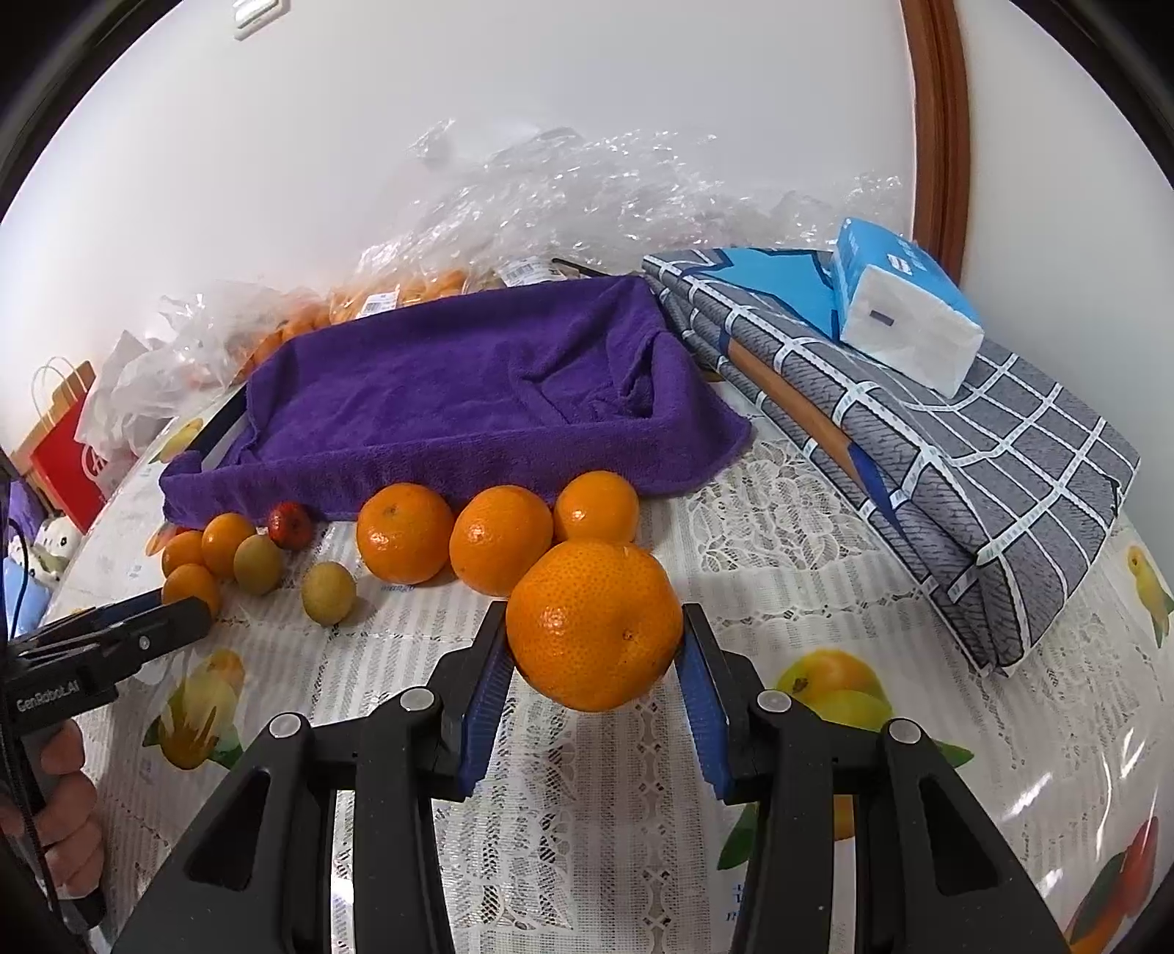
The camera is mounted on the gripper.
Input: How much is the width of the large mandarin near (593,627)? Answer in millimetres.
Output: Roughly 41 millimetres.
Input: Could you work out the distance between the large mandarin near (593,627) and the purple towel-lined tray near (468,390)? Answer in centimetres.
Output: 21.2 centimetres or so.
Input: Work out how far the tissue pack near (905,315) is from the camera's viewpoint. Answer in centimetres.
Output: It's about 19.5 centimetres away.
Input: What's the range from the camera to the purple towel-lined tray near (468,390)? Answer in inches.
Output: Approximately 10.5 inches.
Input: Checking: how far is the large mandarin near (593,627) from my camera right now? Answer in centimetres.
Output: I'd estimate 9.5 centimetres.
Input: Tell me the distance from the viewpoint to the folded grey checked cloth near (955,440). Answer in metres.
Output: About 0.167 metres.
